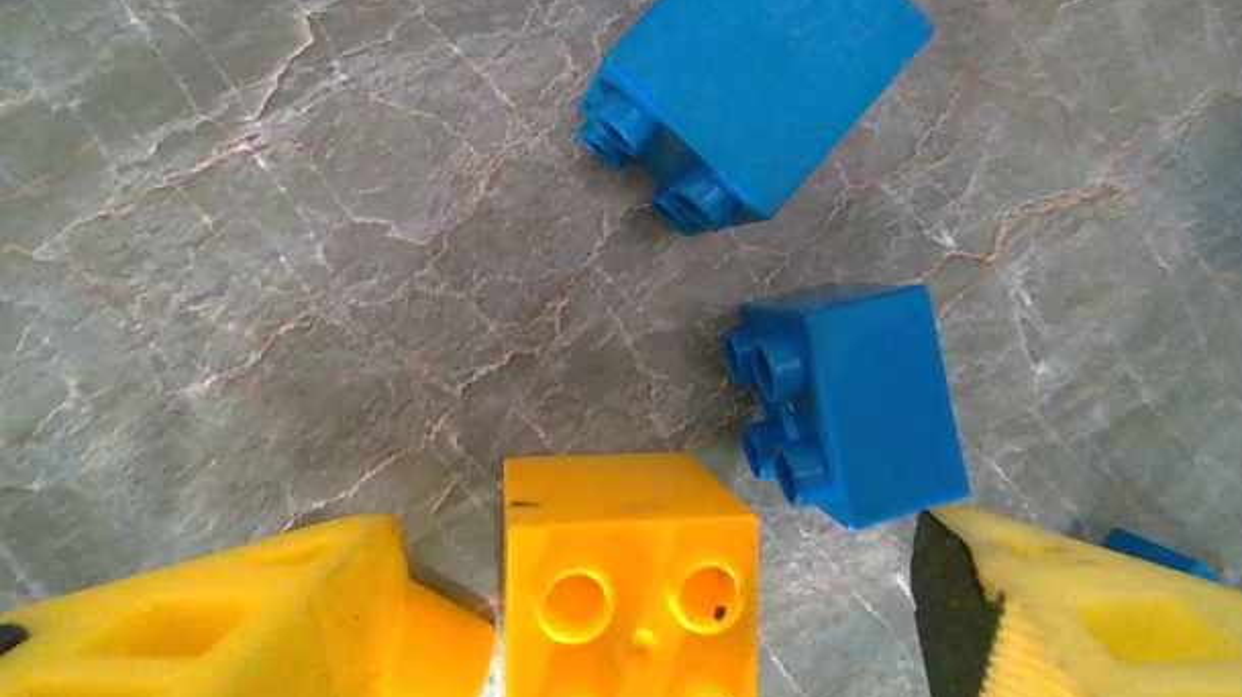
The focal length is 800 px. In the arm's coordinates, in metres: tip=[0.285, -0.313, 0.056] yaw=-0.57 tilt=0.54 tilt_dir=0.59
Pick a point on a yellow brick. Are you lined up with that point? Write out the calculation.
Yellow brick: pixel (629, 590)
Going straight down, the gripper lands at: (644, 539)
Gap right in the image ≈ -0.002 m
Gap up in the image ≈ -0.006 m
Image right, in the arm's axes = (cos(yaw), sin(yaw)) = (cos(-0.57), sin(-0.57)) = (0.842, -0.540)
Image up, in the arm's axes = (-sin(yaw), cos(yaw)) = (0.540, 0.842)
Move = gap right × image right + gap up × image up = -0.002 × (0.842, -0.540) + (-0.006) × (0.540, 0.842) = (-0.005, -0.004) m
New position = tip + move = (0.285, -0.313) + (-0.005, -0.004) = (0.280, -0.317) m
Length of the move = √((-0.005)² + (-0.004)²) = 0.006 m
Lined up (within 0.02 m)? 0.006 < 0.02, so yes
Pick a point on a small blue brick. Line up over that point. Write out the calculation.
Small blue brick: pixel (855, 402)
Going straight down, the gripper lands at: (644, 539)
Gap right in the image ≈ 0.032 m
Gap up in the image ≈ 0.015 m
Image right, in the arm's axes = (cos(yaw), sin(yaw)) = (cos(-0.57), sin(-0.57)) = (0.842, -0.540)
Image up, in the arm's axes = (-sin(yaw), cos(yaw)) = (0.540, 0.842)
Move = gap right × image right + gap up × image up = 0.032 × (0.842, -0.540) + 0.015 × (0.540, 0.842) = (0.035, -0.005) m
New position = tip + move = (0.285, -0.313) + (0.035, -0.005) = (0.320, -0.318) m
Length of the move = √(0.035² + (-0.005)²) = 0.035 m
Lined up before moving (within 0.02 m)? 0.035 ≥ 0.02, so no
